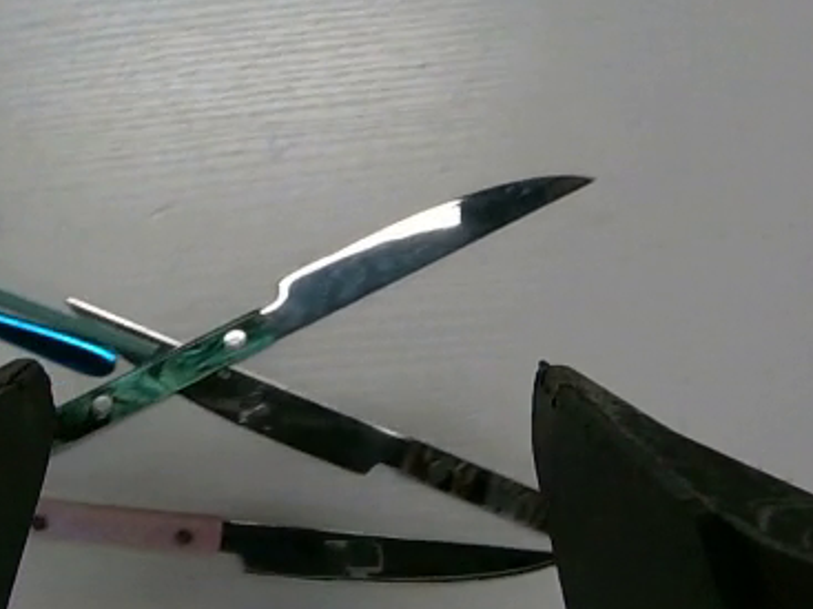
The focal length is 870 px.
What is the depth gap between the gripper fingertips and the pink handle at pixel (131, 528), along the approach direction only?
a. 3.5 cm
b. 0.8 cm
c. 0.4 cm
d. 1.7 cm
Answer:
a
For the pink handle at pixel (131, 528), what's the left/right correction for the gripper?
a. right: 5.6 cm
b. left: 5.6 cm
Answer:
b
